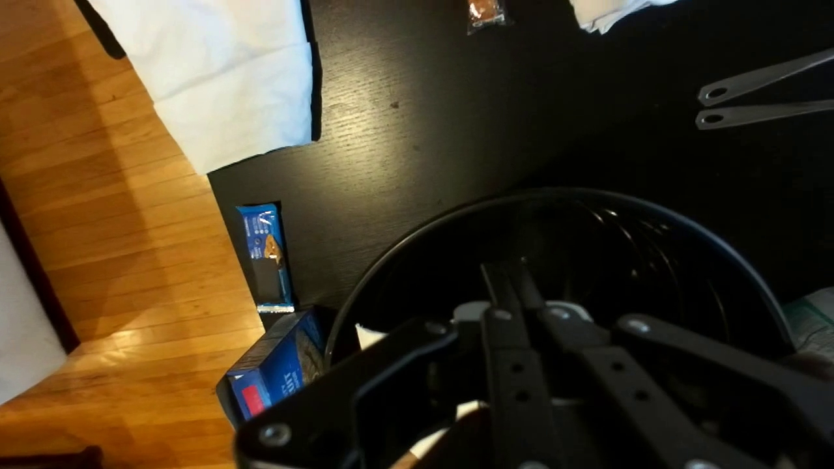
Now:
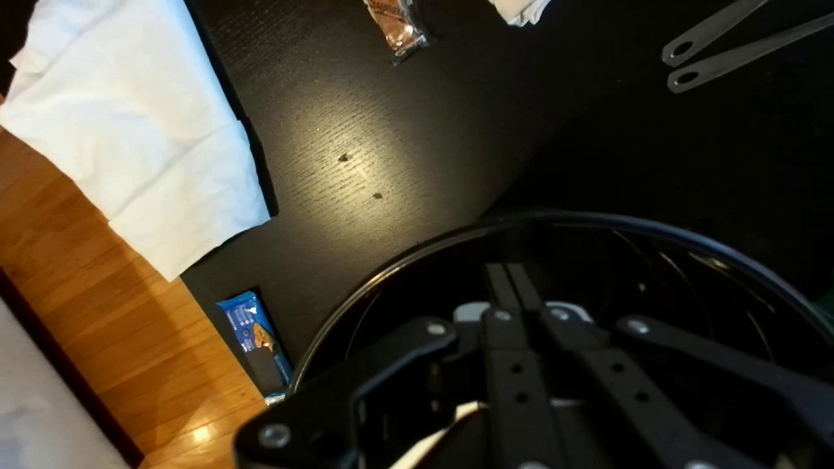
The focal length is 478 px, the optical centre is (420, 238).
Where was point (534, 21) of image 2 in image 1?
[602, 31]
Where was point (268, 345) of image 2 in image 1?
[275, 258]
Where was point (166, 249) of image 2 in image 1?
[205, 144]
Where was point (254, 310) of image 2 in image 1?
[271, 222]
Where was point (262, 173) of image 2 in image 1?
[315, 98]
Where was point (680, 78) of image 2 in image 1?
[708, 117]
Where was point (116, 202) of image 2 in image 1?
[168, 86]
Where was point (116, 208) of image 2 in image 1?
[165, 92]
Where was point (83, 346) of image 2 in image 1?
[42, 220]
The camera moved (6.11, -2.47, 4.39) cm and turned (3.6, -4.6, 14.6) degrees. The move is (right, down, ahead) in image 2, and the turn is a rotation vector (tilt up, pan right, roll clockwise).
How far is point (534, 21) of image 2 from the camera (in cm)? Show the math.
Same point in image 1: (602, 31)
Lens distortion: small
With the camera's turn undone = (602, 31) rotated by (-3.6, 4.6, -14.6) degrees = (586, 16)
Disparity in x = 586 - 534 = 52 px
Pixels from centre = 586 - 420 = 166 px
Depth = (focal length * move right - pixels from centre * move ahead) / disparity = (478 * 6.11 - 166 * 4.39) / 52 = (2920.58 - 728.74) / 52 = 2191.84 / 52 = 42.2 cm
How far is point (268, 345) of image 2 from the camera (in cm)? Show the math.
Same point in image 1: (275, 258)
Lens distortion: small
With the camera's turn undone = (275, 258) rotated by (-3.6, 4.6, -14.6) degrees = (328, 318)
Disparity in x = 328 - 268 = 60 px
Pixels from centre = 328 - 420 = -92 px
Depth = (focal length * move right - pixels from centre * move ahead) / disparity = (478 * 6.11 - (-92) * 4.39) / 60 = (2920.58 - (-403.88)) / 60 = 3324.46 / 60 = 55.4 cm
